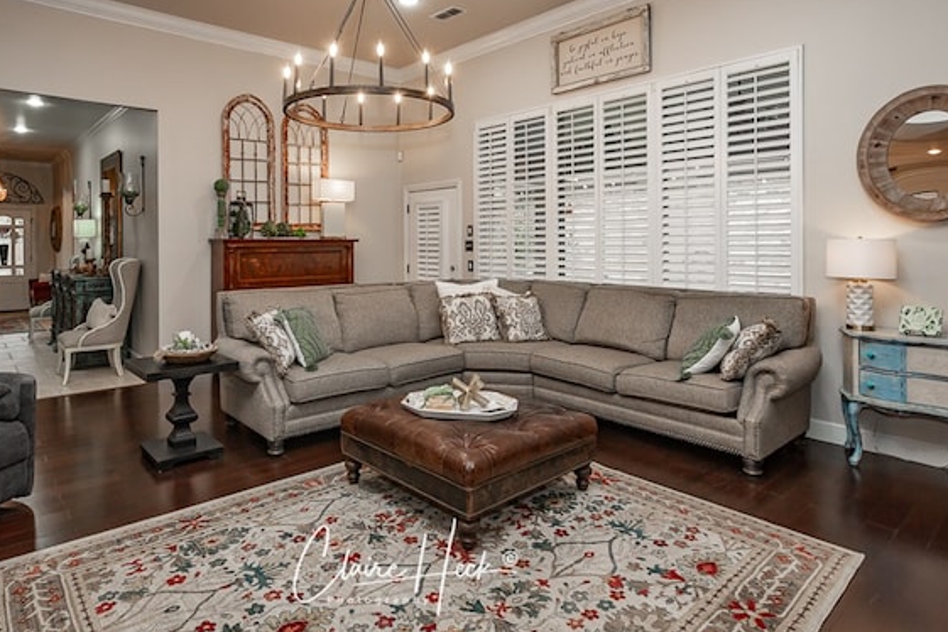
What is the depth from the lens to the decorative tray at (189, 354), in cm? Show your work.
Opposite edges: (154, 357), (216, 353)
True size across the line of sight ≈ 37.0 cm
Size in pixels = √((216 − 154)² + (357 − 353)²) = 62 px
Focal length ≈ 600 px
Depth = focal length × true size / size in pixels = 600 × 37.0 / 62 = 358.1 cm
